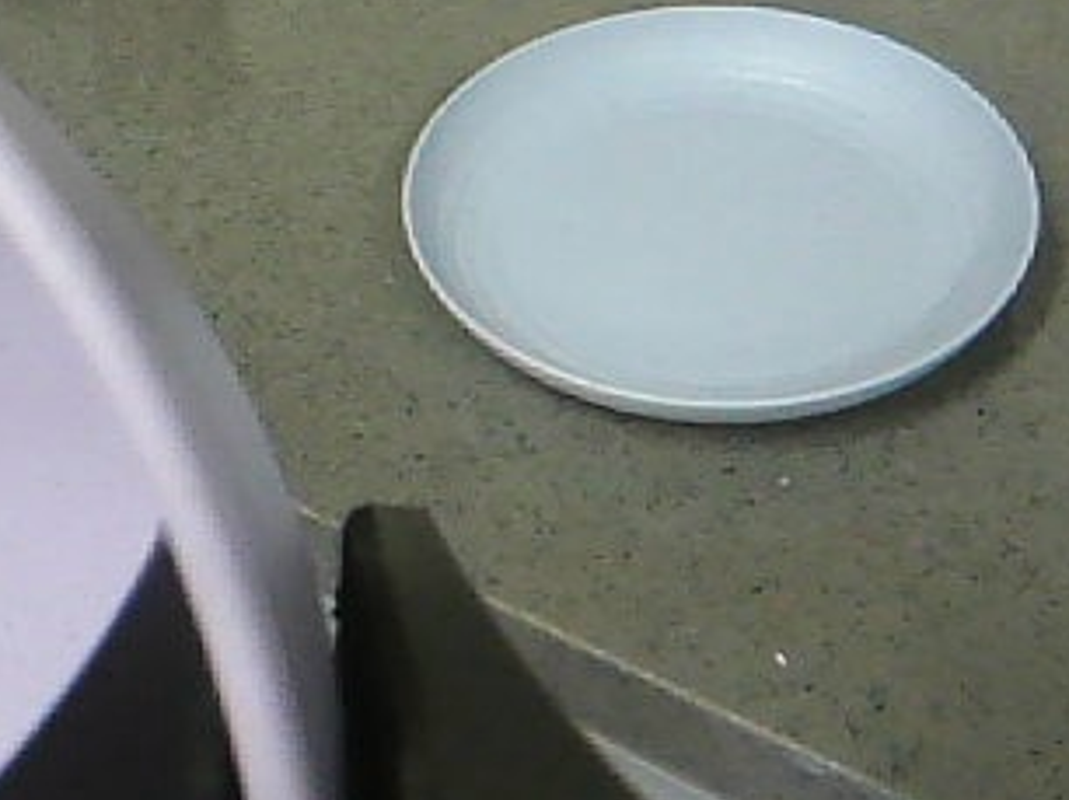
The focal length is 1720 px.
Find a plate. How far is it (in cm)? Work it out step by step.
Pixel: (707, 214)
Edges: (406, 214), (1039, 214)
Size in pixels = 1039 - 406 = 633 px
True size ~ 22.0 cm
Depth = focal length * true size / size in pixels = 1720 * 22.0 / 633 = 59.8 cm
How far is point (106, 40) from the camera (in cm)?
81.3
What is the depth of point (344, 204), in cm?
69.7
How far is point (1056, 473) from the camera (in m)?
0.549
